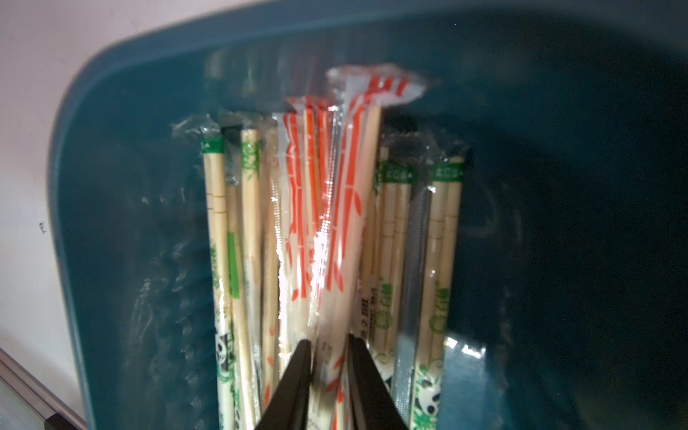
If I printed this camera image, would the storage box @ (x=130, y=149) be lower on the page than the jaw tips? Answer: No.
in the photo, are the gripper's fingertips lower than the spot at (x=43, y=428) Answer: No.
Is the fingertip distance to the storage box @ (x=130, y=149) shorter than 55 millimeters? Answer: No.
